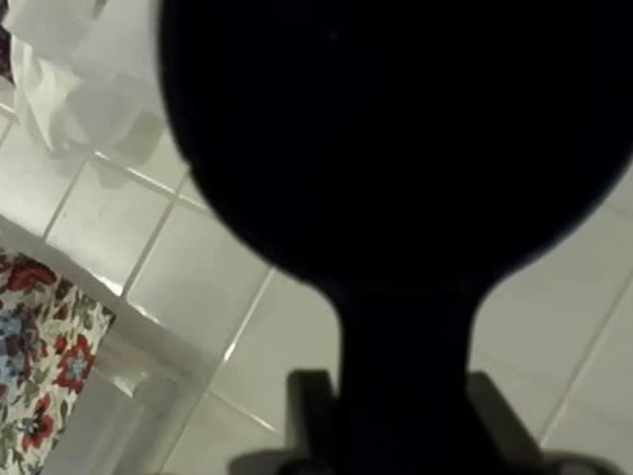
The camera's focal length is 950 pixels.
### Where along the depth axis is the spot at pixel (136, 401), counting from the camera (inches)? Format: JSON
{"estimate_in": 26.5}

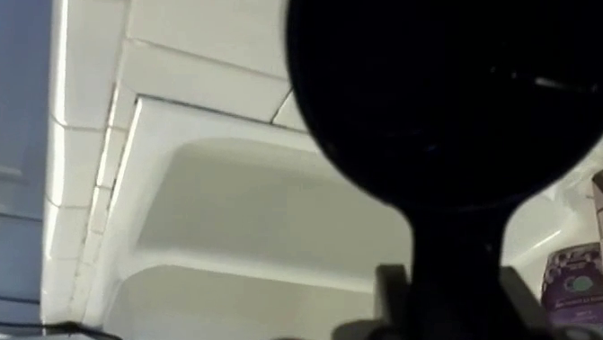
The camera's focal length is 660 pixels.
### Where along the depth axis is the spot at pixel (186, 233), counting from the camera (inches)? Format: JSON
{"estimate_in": 31.2}

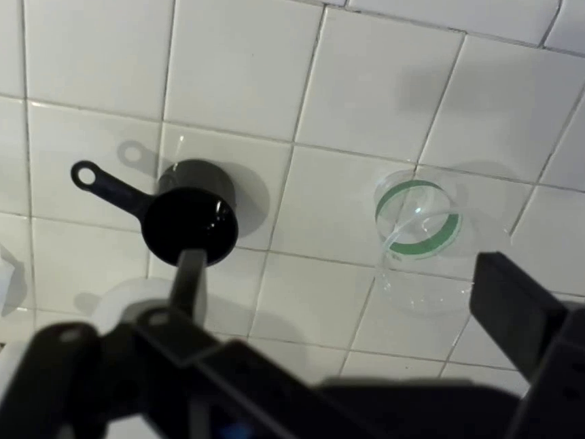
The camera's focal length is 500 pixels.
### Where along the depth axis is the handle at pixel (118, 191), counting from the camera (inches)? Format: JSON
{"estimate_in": 14.4}

